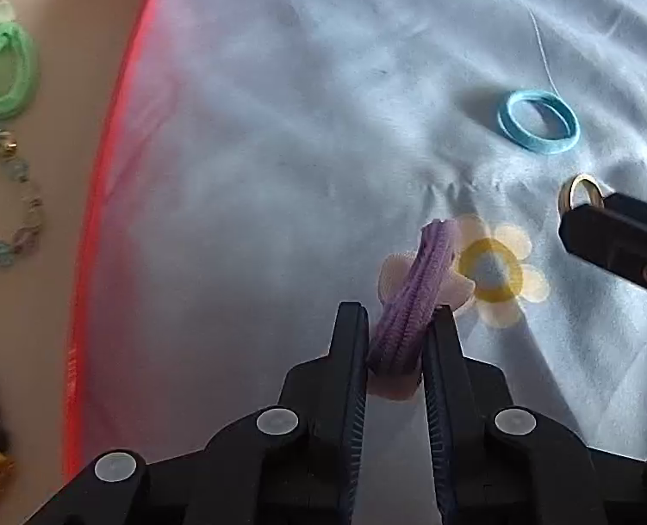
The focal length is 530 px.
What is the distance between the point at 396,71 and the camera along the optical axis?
0.706 ft

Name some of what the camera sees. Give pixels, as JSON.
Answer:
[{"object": "purple hair tie", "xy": [413, 309]}]

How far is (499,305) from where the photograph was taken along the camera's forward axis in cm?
17.7

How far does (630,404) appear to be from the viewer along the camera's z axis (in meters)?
0.16

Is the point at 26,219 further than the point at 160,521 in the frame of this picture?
Yes

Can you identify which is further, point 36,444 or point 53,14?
point 53,14

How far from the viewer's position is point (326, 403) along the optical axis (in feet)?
0.29

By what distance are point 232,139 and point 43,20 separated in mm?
106

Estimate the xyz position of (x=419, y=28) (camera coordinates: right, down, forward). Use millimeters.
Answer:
(43, -109, 228)

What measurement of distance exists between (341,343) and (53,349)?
90mm

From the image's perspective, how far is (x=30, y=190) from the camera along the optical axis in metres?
0.16

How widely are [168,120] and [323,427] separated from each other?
5.49 inches

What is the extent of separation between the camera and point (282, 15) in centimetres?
21.6

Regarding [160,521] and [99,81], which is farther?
[99,81]

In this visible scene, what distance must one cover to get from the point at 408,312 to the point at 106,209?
0.343 feet

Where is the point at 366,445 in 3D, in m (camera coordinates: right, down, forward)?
(0.011, 0.052, 0.145)

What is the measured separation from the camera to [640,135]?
0.756 ft

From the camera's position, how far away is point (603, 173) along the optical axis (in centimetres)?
21.5
